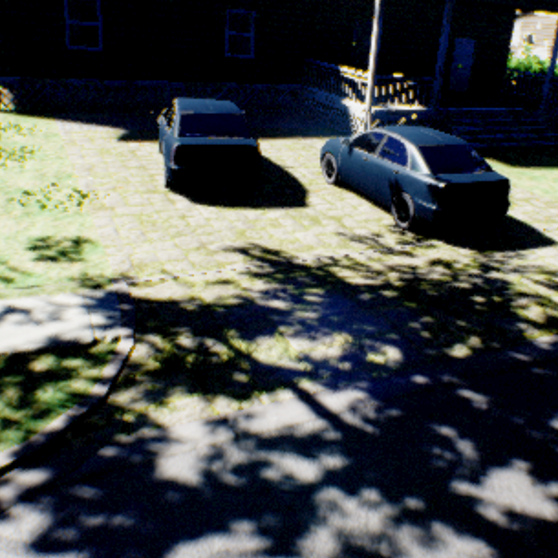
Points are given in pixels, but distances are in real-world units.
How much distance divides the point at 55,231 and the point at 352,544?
729cm

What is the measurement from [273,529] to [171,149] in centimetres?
827

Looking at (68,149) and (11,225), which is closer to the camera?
(11,225)

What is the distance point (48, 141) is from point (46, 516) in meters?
12.5

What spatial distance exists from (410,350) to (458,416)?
1.20 metres

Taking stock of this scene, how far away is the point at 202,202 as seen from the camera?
11638 millimetres

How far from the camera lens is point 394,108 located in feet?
57.6

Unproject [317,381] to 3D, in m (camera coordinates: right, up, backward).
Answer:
(0.44, -1.06, -6.37)

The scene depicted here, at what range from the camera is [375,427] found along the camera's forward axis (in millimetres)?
5751

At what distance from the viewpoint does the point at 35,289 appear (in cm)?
785

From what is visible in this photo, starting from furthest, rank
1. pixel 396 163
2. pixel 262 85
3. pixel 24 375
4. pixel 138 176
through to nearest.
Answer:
pixel 262 85
pixel 138 176
pixel 396 163
pixel 24 375

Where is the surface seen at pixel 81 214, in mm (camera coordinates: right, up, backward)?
(-3423, 1187, -10646)

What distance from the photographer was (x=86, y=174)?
12872 mm

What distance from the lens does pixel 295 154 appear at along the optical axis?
1573 cm

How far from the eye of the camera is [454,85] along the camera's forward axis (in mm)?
24012

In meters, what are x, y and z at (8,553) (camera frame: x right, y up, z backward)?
(-1.83, -1.86, -4.50)

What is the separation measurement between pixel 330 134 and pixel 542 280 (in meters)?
11.1

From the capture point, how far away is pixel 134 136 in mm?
16484

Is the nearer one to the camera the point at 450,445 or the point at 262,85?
the point at 450,445

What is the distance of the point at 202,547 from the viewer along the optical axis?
454cm

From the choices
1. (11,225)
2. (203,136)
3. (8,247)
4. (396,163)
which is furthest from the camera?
(203,136)

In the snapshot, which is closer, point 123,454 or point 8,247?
point 123,454

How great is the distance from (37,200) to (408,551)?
29.9ft
